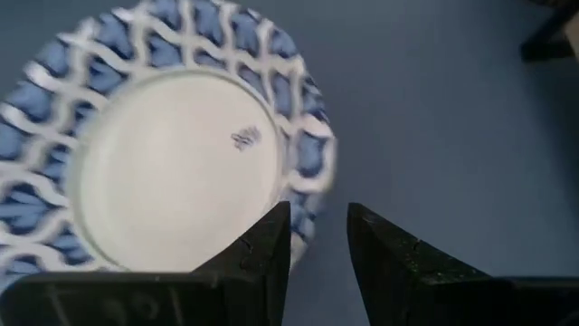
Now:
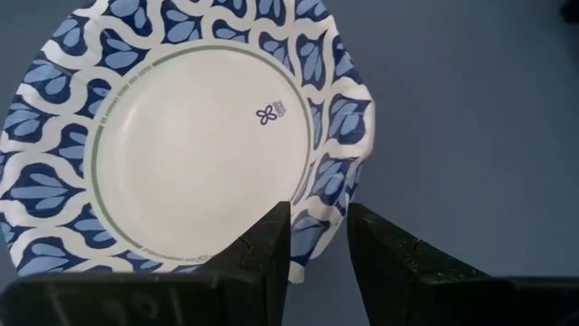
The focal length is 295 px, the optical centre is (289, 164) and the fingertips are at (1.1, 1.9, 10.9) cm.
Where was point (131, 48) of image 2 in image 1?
[114, 71]
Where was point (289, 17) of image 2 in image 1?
[263, 51]
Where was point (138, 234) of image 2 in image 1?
[115, 252]
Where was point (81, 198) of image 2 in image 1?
[61, 216]
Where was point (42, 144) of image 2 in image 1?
[23, 162]
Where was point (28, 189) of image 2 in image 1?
[7, 207]
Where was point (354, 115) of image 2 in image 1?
[314, 150]
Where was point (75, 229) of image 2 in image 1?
[53, 247]
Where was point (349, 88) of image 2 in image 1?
[312, 124]
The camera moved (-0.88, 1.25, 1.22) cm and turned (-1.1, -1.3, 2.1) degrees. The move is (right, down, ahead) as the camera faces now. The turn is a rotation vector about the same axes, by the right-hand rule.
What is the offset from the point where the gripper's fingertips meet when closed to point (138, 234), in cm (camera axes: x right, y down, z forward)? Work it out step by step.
Same point in image 1: (115, 252)
Lens distortion: small
Corrected for the turn = (115, 252) rotated by (1.1, 1.3, -2.1) degrees = (128, 251)
Disparity in y = 251 - 234 = 17 px
Pixels from centre = 251 - 164 = 87 px
Depth = (focal length * move down - pixels from centre * move ahead) / disparity = (295 * 1.25 - 87 * 1.22) / 17 = (368.75 - 106.14) / 17 = 262.61 / 17 = 15.4 cm
Right of the camera = (x - centre x) * depth / focal length = (138 - 289) * 15.4 / 295 = -7.9 cm
Down from the camera = (y - centre y) * depth / focal length = (234 - 164) * 15.4 / 295 = 3.7 cm
Offset = (right, down, depth) - fingertips = (-7.9, 3.7, 15.4) - (1.1, 1.9, 10.9) = (-9.0, 1.8, 4.5) cm
Would closing now pinch that exact spot? no
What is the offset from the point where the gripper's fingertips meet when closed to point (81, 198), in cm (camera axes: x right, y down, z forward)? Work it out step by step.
Same point in image 1: (61, 216)
Lens distortion: small
Corrected for the turn = (61, 216) rotated by (1.1, 1.3, -2.1) degrees = (74, 217)
Disparity in y = 217 - 198 = 19 px
Pixels from centre = 217 - 164 = 53 px
Depth = (focal length * move down - pixels from centre * move ahead) / disparity = (295 * 1.25 - 53 * 1.22) / 19 = (368.75 - 64.66) / 19 = 304.09 / 19 = 16.0 cm
Right of the camera = (x - centre x) * depth / focal length = (81 - 289) * 16.0 / 295 = -11.3 cm
Down from the camera = (y - centre y) * depth / focal length = (198 - 164) * 16.0 / 295 = 1.8 cm
Offset = (right, down, depth) - fingertips = (-11.3, 1.8, 16.0) - (1.1, 1.9, 10.9) = (-12.4, -0.1, 5.1) cm
Would closing now pinch that exact spot? no
